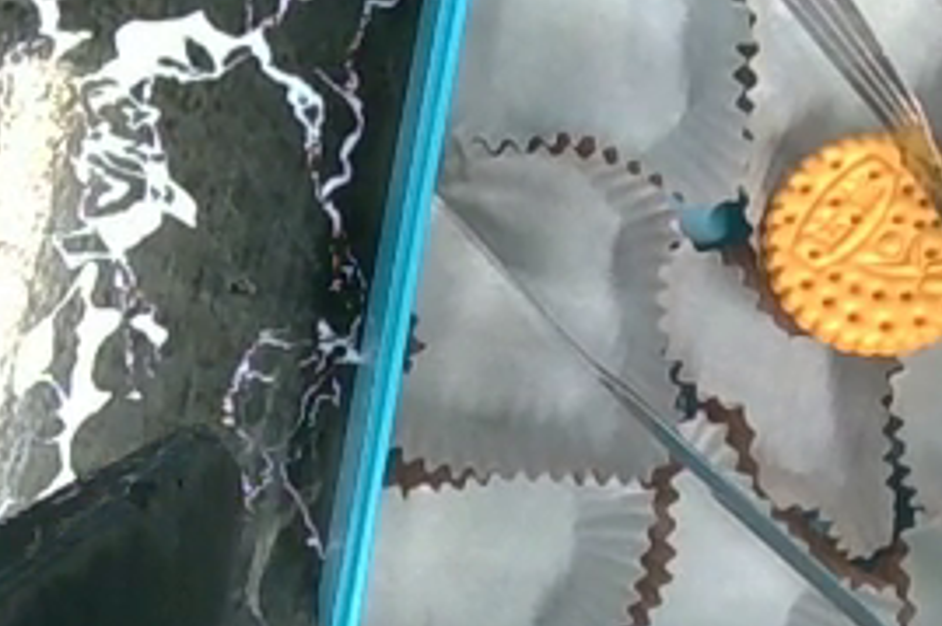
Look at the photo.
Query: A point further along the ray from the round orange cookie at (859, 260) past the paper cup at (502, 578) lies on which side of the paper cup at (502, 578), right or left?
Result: Left
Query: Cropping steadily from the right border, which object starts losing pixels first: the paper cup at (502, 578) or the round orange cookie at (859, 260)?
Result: The round orange cookie
